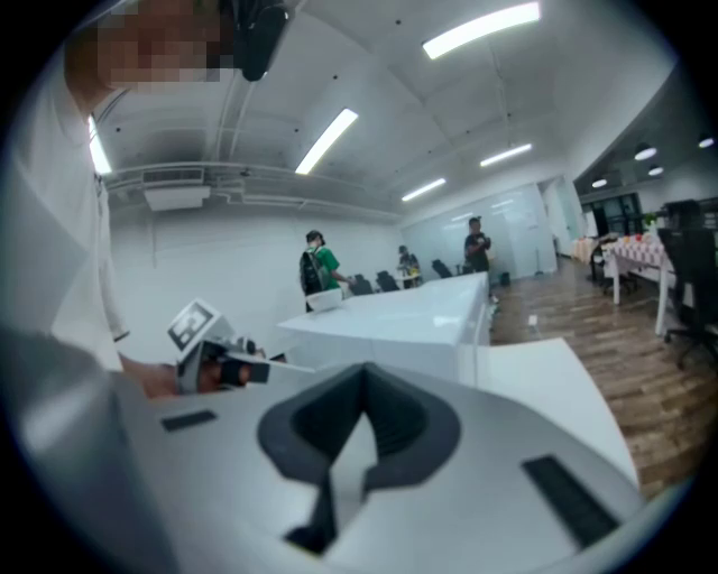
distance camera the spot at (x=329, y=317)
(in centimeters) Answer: Roughly 36.6 cm
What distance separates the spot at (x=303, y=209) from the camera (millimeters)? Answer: Roughly 3561 mm
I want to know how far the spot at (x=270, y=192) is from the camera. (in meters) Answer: Roughly 2.832 m
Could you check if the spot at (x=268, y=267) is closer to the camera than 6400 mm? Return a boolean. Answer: True
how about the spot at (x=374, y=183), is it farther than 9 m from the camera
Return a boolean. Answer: False
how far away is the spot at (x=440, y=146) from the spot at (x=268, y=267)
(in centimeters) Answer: Roughly 496.1 cm
